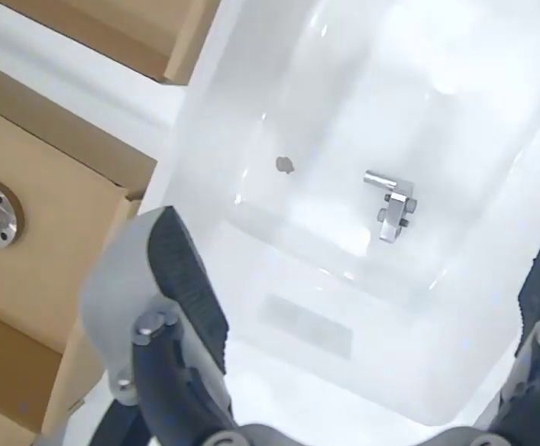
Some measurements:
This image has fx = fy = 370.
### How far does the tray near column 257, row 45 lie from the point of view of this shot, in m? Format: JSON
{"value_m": 0.199}

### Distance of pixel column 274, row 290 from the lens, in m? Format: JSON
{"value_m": 0.294}

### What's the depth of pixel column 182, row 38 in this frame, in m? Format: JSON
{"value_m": 0.193}

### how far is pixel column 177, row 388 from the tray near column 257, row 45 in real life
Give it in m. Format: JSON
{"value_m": 0.177}

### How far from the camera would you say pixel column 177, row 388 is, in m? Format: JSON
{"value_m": 0.081}

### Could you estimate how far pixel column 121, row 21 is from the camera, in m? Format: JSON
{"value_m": 0.256}

